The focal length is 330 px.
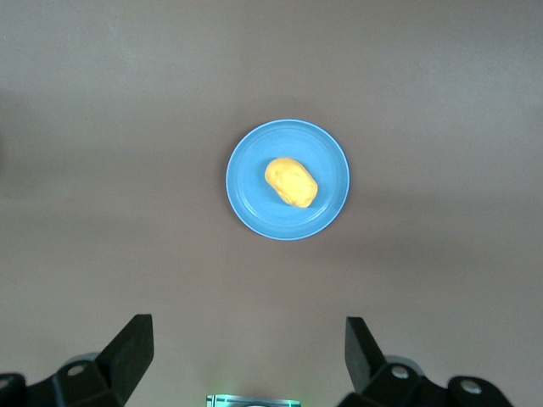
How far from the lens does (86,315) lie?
2.029ft

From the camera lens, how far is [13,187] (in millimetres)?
554

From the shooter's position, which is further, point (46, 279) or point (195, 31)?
point (46, 279)

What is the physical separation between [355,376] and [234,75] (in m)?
0.47

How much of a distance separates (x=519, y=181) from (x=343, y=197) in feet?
1.01

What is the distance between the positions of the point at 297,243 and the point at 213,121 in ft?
0.83

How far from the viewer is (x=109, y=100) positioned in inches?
20.39

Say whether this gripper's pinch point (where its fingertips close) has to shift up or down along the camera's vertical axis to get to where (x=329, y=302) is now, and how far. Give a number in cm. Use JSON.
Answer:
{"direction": "down", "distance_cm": 12.3}

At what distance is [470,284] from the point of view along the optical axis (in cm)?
60.3

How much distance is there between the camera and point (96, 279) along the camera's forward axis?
23.59 inches

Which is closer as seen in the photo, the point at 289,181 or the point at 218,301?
the point at 289,181

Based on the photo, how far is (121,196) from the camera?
1.833 feet

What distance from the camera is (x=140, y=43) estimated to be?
496mm

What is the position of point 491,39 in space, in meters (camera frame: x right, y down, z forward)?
(0.333, -0.253, 0.497)

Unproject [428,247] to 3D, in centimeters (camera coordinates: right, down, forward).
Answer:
(27.6, 7.6, 58.5)

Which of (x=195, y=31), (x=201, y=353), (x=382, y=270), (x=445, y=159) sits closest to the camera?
(x=195, y=31)

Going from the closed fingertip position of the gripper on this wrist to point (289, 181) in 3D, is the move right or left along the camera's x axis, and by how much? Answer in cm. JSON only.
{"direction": "right", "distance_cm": 3.5}

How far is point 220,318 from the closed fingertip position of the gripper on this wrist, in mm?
492

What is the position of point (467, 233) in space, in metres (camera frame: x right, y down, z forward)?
(0.345, 0.051, 0.578)

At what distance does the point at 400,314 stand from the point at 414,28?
49.2 centimetres

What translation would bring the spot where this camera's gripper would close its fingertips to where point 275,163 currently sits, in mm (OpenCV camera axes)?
(13, -125, 349)

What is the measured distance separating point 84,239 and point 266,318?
36.0 centimetres

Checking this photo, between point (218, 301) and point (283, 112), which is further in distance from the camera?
point (218, 301)

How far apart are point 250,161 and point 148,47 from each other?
0.23 meters

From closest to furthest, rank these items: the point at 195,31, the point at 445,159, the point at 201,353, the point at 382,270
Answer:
the point at 195,31
the point at 445,159
the point at 382,270
the point at 201,353

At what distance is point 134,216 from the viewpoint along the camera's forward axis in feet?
1.86

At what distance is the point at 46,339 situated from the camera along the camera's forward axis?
63.3 centimetres
